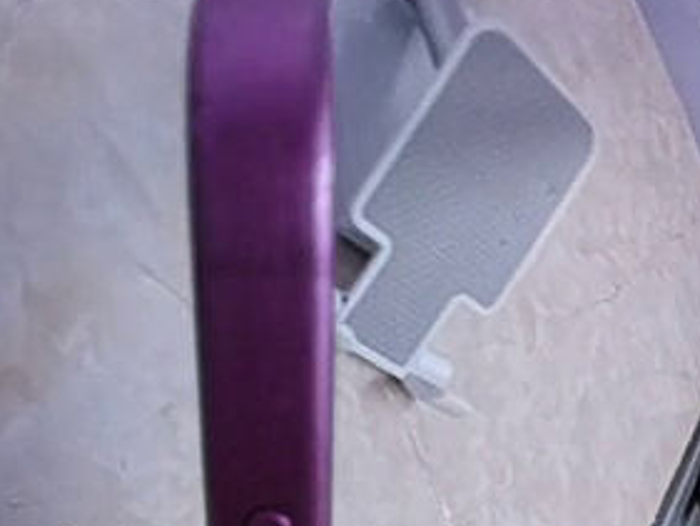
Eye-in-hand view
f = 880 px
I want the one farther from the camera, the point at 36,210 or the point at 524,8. point at 524,8
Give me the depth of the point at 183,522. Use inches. 7.4
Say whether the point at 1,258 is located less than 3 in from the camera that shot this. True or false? false
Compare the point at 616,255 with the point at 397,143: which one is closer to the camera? point at 397,143
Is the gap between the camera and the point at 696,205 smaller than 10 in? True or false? false
